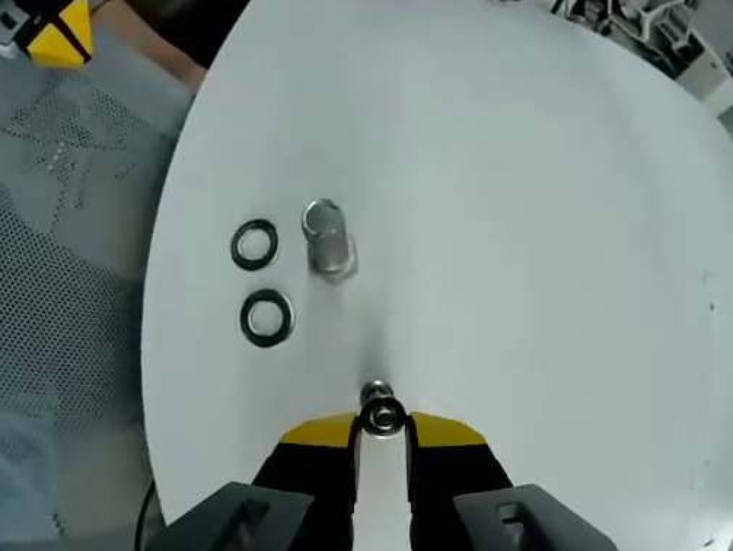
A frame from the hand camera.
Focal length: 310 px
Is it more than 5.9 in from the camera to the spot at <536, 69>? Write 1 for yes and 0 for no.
1
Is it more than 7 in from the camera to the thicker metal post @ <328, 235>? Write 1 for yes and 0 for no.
0
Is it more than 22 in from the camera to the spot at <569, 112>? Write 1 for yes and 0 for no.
0
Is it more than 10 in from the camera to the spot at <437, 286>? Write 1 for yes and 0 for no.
0
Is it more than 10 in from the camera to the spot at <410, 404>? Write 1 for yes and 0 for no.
0
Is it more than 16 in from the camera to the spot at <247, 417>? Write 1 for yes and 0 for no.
0
